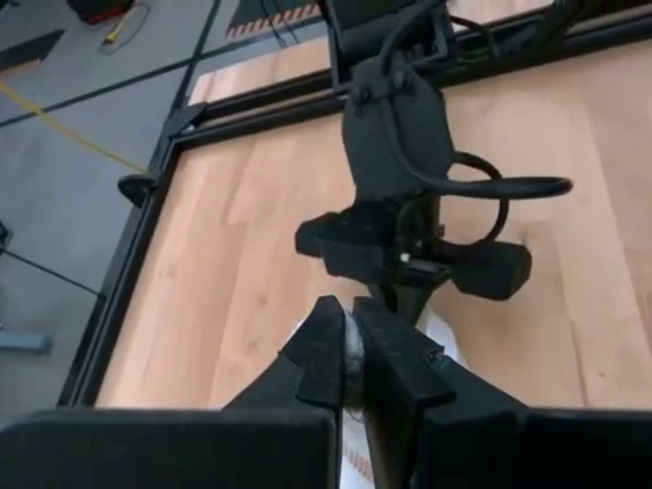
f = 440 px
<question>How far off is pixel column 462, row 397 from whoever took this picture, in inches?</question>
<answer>I'd estimate 2.4in.</answer>
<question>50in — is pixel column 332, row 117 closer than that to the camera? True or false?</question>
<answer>True</answer>
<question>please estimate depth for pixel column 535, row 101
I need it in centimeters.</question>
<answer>That's 47.2cm.</answer>
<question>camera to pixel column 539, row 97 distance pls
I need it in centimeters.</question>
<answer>The camera is 47.2cm from pixel column 539, row 97.</answer>
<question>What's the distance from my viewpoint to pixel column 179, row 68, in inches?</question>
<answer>Depth: 111.7in.</answer>
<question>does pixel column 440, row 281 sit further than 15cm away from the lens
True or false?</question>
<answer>True</answer>
